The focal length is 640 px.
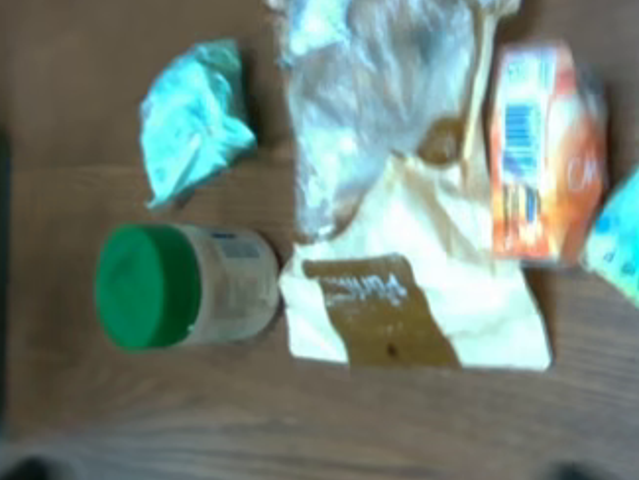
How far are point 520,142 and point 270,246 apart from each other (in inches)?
7.51

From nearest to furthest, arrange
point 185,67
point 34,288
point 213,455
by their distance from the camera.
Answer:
1. point 185,67
2. point 213,455
3. point 34,288

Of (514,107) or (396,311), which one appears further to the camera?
(396,311)

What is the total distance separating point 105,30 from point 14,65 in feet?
0.591

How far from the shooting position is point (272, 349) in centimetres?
37.9

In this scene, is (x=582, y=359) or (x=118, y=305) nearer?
(x=582, y=359)

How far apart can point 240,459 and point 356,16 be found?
268 millimetres

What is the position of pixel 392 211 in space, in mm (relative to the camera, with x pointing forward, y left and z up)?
(274, -31, 12)

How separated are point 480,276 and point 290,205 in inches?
5.67

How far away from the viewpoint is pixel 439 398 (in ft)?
0.985

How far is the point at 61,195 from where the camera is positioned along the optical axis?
1.845ft

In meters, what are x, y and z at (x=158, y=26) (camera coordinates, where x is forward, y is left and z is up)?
(0.468, 0.118, 0.155)

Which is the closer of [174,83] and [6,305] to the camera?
[174,83]

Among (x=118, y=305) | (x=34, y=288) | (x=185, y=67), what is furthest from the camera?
(x=34, y=288)

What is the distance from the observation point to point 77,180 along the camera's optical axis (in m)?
0.546

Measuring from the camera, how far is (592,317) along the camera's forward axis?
0.833 ft

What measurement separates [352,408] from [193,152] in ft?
0.595

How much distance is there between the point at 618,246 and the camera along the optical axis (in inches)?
8.70

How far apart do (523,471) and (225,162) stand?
243 millimetres

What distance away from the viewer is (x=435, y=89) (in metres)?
0.277

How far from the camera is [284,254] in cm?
37.4

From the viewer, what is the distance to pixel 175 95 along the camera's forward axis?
39.3cm

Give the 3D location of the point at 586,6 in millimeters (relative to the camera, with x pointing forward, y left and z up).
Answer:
(261, -108, 94)
